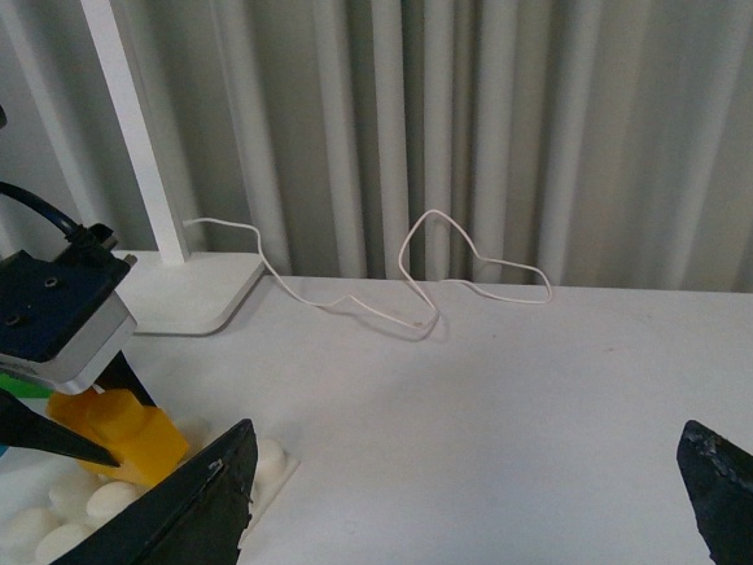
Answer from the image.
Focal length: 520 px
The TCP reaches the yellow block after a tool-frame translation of 16.2 cm to the left, 13.6 cm down and 14.0 cm forward.
